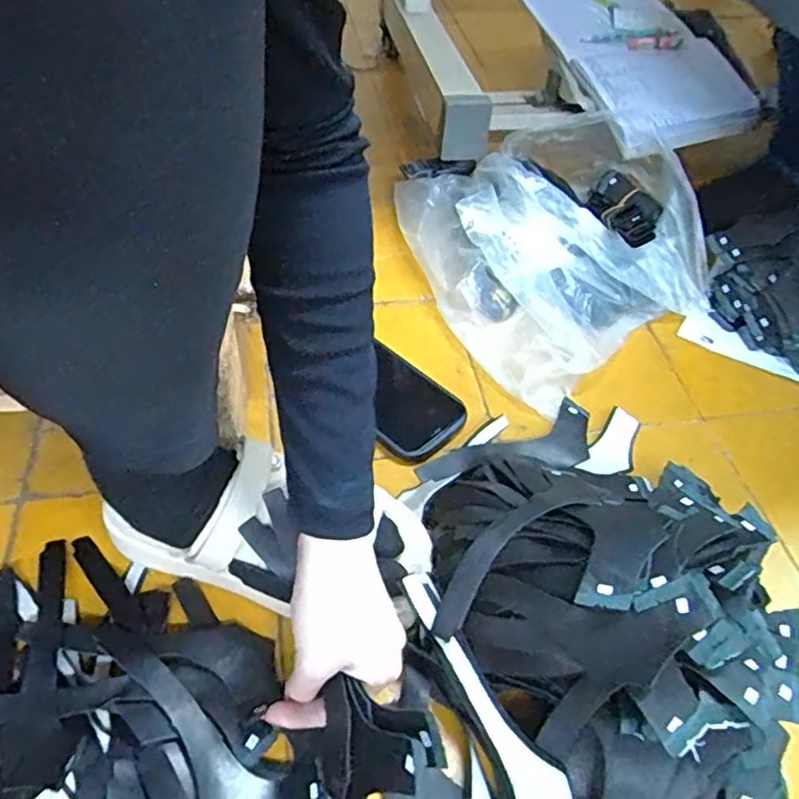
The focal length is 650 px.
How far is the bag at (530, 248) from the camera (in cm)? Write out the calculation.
Opposite edges: (429, 166), (552, 419)
True span ~ 30.7 cm
Apparent span = sqrt((552 - 429)**2 + (419 - 166)**2) = 281 px
Distance = focal length * true span / apparent span = 650 * 30.7 / 281 = 71.0 cm
